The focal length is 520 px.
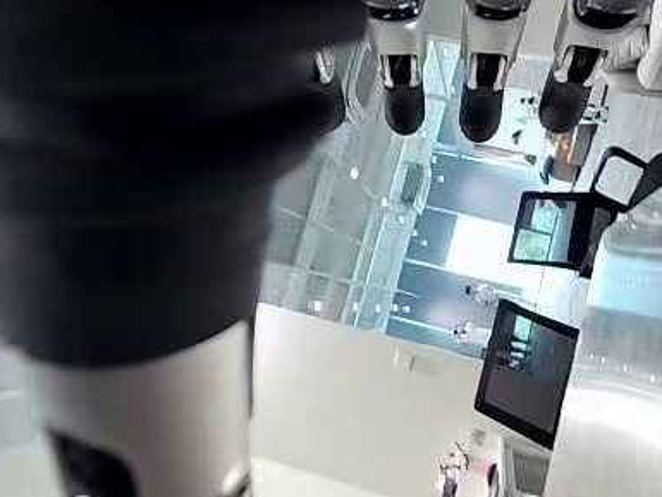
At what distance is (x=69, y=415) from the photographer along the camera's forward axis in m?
0.066

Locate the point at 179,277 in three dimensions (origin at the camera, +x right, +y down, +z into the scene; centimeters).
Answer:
(-1.6, 0.3, 6.0)

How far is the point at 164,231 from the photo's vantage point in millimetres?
57

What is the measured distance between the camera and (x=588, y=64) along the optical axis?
135 mm

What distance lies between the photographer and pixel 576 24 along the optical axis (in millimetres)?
120

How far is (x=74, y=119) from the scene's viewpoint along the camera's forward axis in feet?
0.164

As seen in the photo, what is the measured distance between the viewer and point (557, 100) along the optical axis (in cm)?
15.8

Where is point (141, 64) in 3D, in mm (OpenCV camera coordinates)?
(-17, -17, 49)

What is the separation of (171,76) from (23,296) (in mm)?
29

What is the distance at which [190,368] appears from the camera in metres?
0.066

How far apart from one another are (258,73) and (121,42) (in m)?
0.012

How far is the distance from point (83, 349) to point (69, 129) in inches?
0.97

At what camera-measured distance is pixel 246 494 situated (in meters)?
0.084

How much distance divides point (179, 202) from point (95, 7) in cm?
1.9

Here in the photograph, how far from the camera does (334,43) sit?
0.060 meters

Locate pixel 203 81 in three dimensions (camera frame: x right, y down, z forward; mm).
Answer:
(-12, -16, 51)

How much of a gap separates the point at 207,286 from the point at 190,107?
0.021 meters
